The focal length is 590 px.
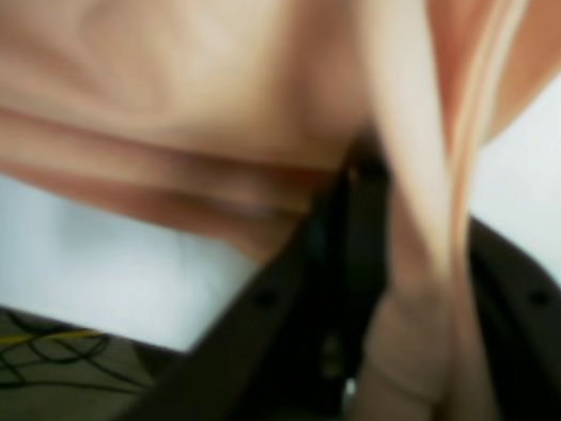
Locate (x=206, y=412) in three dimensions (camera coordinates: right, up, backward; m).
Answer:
(-0.008, -0.022, -0.065)

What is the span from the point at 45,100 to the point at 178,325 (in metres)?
0.063

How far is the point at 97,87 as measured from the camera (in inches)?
5.00

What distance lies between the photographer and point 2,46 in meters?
0.128

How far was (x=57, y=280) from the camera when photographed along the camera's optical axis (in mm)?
158

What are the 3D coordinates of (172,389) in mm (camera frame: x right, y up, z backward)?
(-12, -21, -71)

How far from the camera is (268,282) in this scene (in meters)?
0.091

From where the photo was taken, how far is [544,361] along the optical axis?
0.065m

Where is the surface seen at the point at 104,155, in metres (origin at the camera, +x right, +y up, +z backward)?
(-0.036, 0.011, -0.135)

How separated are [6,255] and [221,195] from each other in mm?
58

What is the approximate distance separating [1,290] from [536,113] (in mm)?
139

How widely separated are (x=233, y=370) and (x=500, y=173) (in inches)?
3.81

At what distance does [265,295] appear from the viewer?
0.291ft

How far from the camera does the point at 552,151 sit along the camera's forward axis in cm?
13.9

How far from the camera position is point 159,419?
0.066m

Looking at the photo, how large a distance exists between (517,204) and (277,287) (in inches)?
3.26

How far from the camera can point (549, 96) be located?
13.6cm
